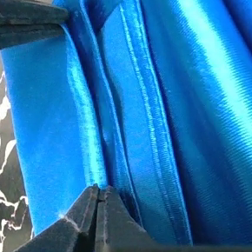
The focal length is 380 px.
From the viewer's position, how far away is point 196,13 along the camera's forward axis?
106mm

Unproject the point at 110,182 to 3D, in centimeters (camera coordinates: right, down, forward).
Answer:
(-0.6, 2.2, 14.7)

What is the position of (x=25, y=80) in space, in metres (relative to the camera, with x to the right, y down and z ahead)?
(-0.053, -0.024, 0.199)

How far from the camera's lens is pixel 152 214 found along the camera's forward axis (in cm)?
12.6

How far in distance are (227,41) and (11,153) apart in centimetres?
19.3

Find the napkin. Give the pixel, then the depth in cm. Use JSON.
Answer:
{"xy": [235, 94], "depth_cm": 9.7}

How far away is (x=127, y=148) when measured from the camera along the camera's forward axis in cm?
13.8

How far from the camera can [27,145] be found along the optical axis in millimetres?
199

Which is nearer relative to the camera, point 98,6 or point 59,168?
point 98,6

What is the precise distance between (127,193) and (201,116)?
0.146 ft

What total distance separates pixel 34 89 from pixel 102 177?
0.072 metres

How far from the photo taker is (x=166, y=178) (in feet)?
0.398

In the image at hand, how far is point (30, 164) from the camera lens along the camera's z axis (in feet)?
0.642

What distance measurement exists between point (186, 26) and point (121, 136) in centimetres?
5.0

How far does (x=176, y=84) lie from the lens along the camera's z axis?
0.119 m

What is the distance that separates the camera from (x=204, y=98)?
0.104m

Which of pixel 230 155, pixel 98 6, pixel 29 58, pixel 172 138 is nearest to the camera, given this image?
pixel 230 155
